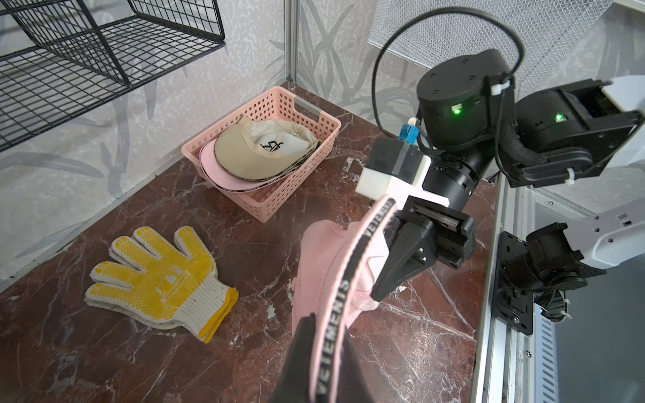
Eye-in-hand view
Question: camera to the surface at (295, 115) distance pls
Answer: 61.2cm.

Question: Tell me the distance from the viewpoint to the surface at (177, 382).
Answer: 32.4cm.

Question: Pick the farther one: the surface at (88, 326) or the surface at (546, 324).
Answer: The surface at (546, 324).

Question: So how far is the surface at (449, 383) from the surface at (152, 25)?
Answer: 67.4cm.

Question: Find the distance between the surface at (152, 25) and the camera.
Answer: 31.5cm.

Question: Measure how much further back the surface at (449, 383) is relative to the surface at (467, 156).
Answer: 13.3cm.

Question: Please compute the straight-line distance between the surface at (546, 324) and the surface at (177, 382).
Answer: 65.0cm.

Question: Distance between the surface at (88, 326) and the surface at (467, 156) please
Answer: 56.2cm.

